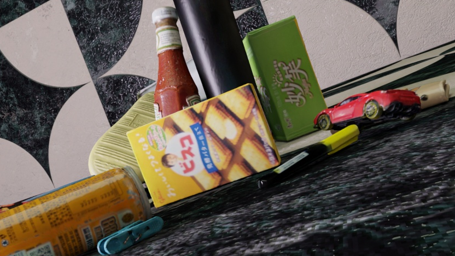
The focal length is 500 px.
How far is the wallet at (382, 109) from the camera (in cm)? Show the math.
Endpoints: (315, 118), (449, 96)
Actual size ≈ 14.7 cm
Size in pixels = √((449 − 315)² + (118 − 96)²) = 136 px
Distance = focal length × actual size ÷ size in pixels = 500 × 14.7 ÷ 136 = 54.0 cm
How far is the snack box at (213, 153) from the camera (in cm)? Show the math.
Endpoints: (140, 170), (267, 122)
Actual size ≈ 14.1 cm
Size in pixels = √((267 − 140)² + (170 − 122)²) = 136 px
Distance = focal length × actual size ÷ size in pixels = 500 × 14.1 ÷ 136 = 51.8 cm
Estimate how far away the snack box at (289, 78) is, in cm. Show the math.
Endpoints: (265, 25), (304, 134)
Actual size ≈ 17.7 cm
Size in pixels = √((304 − 265)² + (134 − 25)²) = 116 px
Distance = focal length × actual size ÷ size in pixels = 500 × 17.7 ÷ 116 = 76.3 cm
